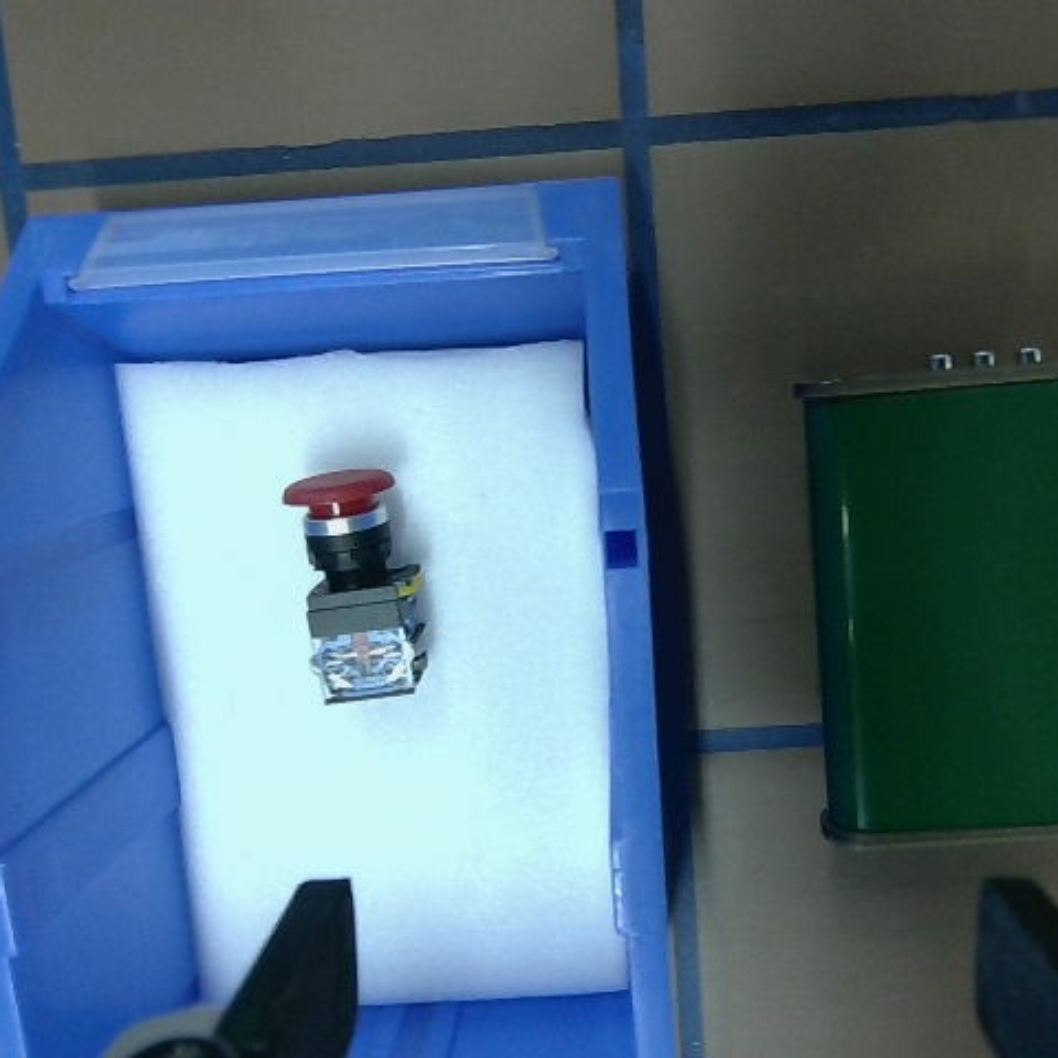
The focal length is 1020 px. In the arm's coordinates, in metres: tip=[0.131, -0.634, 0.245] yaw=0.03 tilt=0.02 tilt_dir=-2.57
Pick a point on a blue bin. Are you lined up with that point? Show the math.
Blue bin: at (635, 660)
Going straight down, the gripper lands at: (653, 698)
Error right in the picture: about -0.005 m
Error up in the picture: about 0.010 m
Picture right, in the arm's axes = (cos(yaw), sin(yaw)) = (cos(0.03), sin(0.03)) = (1.000, 0.030)
Picture up, in the arm's axes = (-sin(yaw), cos(yaw)) = (-0.030, 1.000)
Move = error right * picture right + error up * picture up = -0.005 * (1.000, 0.030) + 0.010 * (-0.030, 1.000) = (-0.005, 0.010) m
New position = tip + move = (0.131, -0.634) + (-0.005, 0.010) = (0.126, -0.624) m
Length of the move = sqrt((-0.005)^2 + 0.010^2) = 0.011 m
Lined up (within 0.02 m)? 0.011 < 0.02, so yes
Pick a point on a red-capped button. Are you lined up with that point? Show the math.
Red-capped button: at (362, 585)
Going straight down, the gripper lands at: (653, 698)
Error right in the picture: about -0.098 m
Error up in the picture: about 0.018 m
Picture right, in the arm's axes = (cos(yaw), sin(yaw)) = (cos(0.03), sin(0.03)) = (1.000, 0.030)
Picture up, in the arm's axes = (-sin(yaw), cos(yaw)) = (-0.030, 1.000)
Move = error right * picture right + error up * picture up = -0.098 * (1.000, 0.030) + 0.018 * (-0.030, 1.000) = (-0.099, 0.015) m
New position = tip + move = (0.131, -0.634) + (-0.099, 0.015) = (0.032, -0.619) m
Length of the move = sqrt((-0.099)^2 + 0.015^2) = 0.100 m
Lined up (within 0.02 m)? 0.100 >= 0.02, so no
